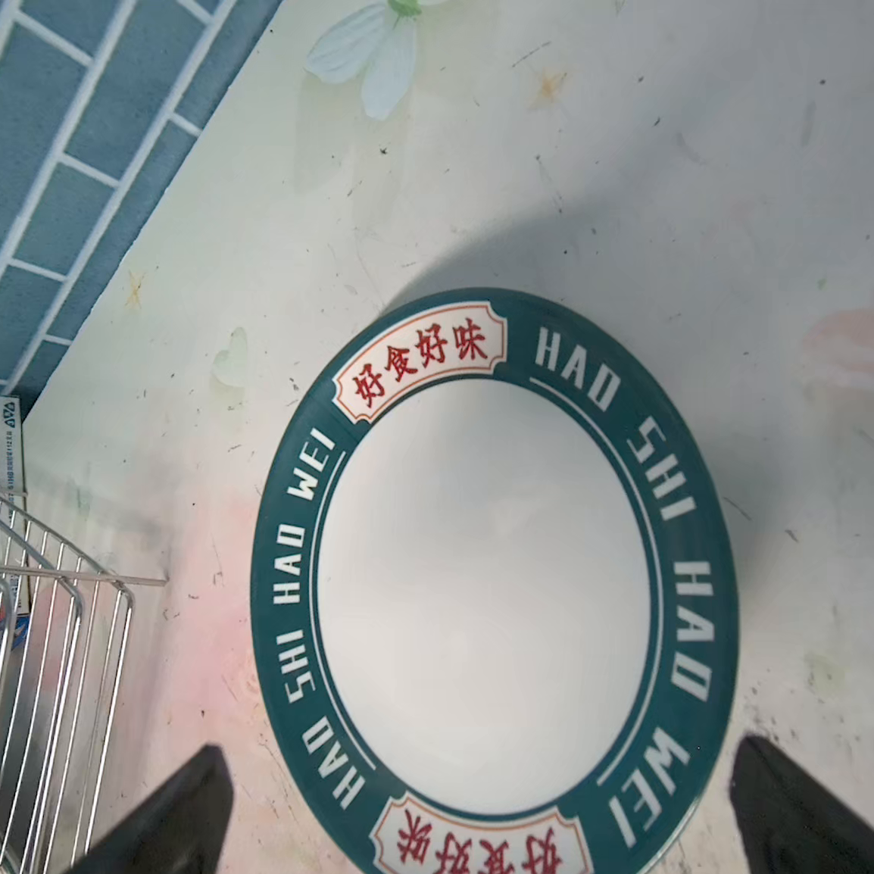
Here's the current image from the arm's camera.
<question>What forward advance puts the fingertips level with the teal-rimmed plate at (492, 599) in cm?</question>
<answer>7.9 cm</answer>
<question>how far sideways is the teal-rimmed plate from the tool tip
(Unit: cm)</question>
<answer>right 0.8 cm</answer>
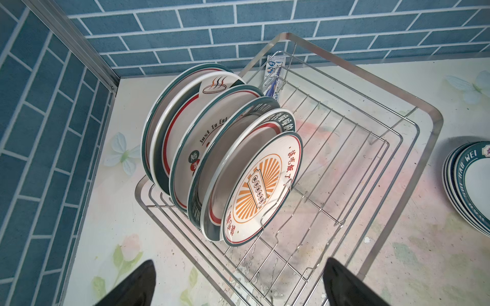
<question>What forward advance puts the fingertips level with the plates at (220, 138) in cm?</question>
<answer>11.2 cm</answer>
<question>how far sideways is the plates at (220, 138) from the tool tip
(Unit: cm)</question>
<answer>left 1.7 cm</answer>
